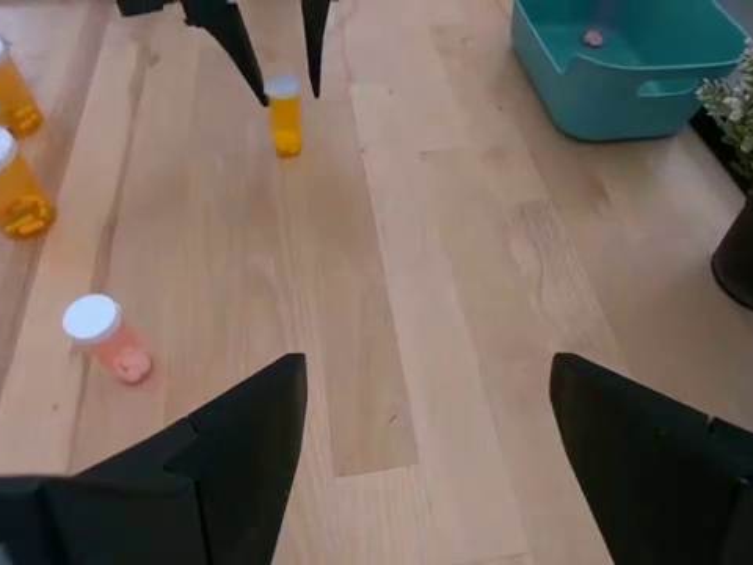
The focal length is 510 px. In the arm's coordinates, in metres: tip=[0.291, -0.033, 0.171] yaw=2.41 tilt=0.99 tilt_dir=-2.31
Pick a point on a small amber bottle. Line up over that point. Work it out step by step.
Small amber bottle: at (284, 116)
Spot straight below the gripper: (396, 534)
Gap right in the picture ≈ -0.080 m
Gap up in the picture ≈ 0.281 m
Picture right, in the arm's axes = (cos(yaw), sin(yaw)) = (cos(2.41), sin(2.41)) = (-0.744, 0.668)
Picture up, in the arm's axes = (-sin(yaw), cos(yaw)) = (-0.668, -0.744)
Move = gap right × picture right + gap up × picture up = -0.080 × (-0.744, 0.668) + 0.281 × (-0.668, -0.744) = (-0.128, -0.263) m
Target = tip + move = (0.291, -0.033) + (-0.128, -0.263) = (0.163, -0.296) m
Length of the move = √((-0.128)² + (-0.263)²) = 0.292 m
Lined up before the move (within 0.02 m)? 0.292 ≥ 0.02, so no
